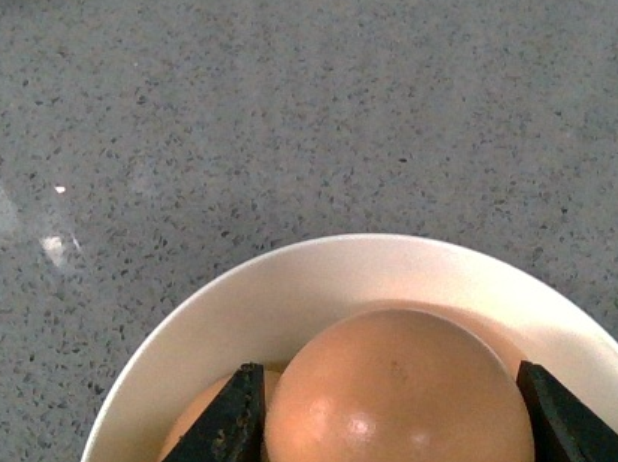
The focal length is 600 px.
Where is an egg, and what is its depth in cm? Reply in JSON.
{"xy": [398, 450], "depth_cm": 7.5}
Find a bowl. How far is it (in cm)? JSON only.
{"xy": [256, 313], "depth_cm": 13.7}
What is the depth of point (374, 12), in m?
0.284
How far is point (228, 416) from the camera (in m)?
0.083
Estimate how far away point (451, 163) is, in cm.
22.3
